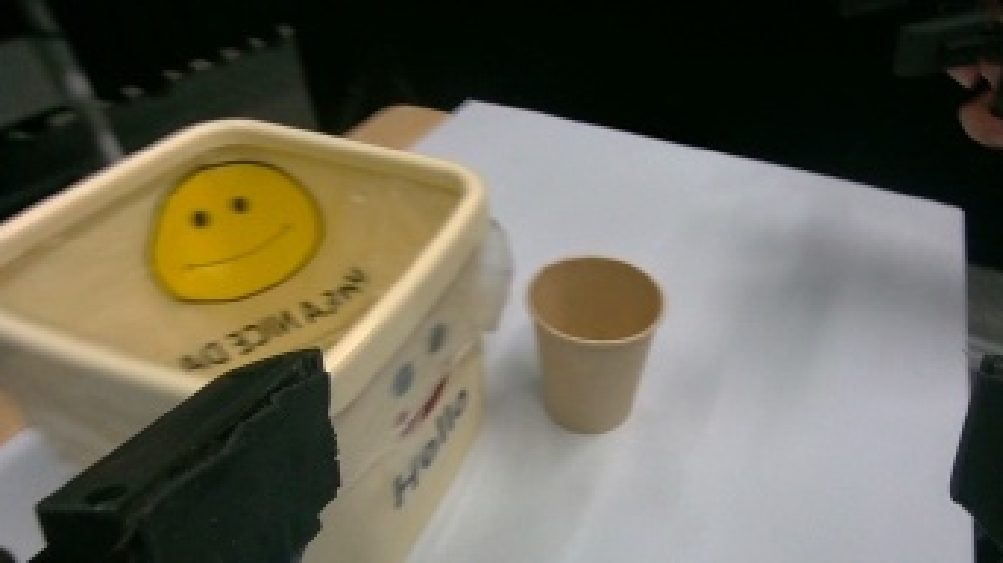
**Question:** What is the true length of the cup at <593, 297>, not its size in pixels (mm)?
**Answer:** Approximately 99 mm

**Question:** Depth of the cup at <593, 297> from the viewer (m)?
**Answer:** Approximately 0.375 m

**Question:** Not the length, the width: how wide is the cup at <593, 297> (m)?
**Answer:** Approximately 0.057 m

